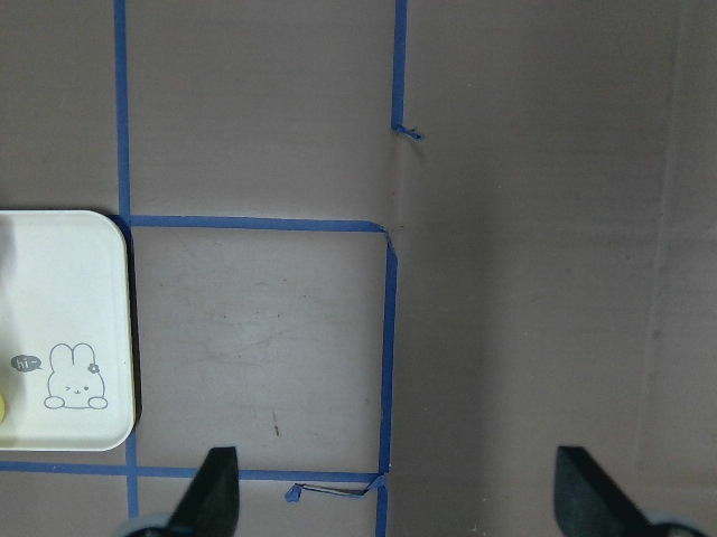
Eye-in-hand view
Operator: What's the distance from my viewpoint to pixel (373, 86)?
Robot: 44.8 centimeters
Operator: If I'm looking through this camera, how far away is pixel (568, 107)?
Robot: 45.0 centimeters
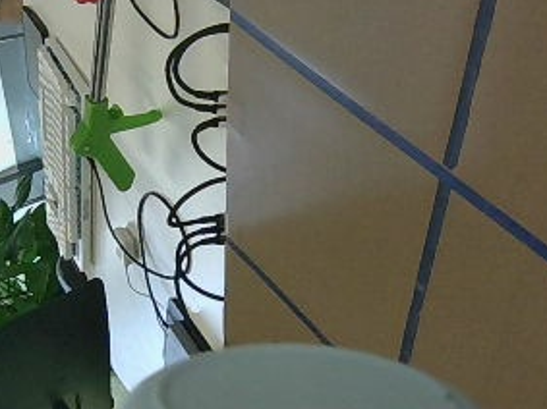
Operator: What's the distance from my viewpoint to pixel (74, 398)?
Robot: 114.0 centimeters
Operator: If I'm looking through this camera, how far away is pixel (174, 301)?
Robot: 122.8 centimeters
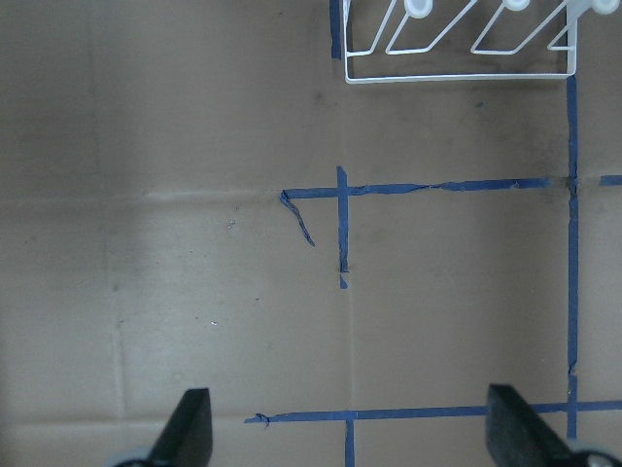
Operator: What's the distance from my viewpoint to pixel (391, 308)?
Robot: 47.9 centimeters
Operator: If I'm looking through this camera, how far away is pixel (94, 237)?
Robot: 47.7 centimeters
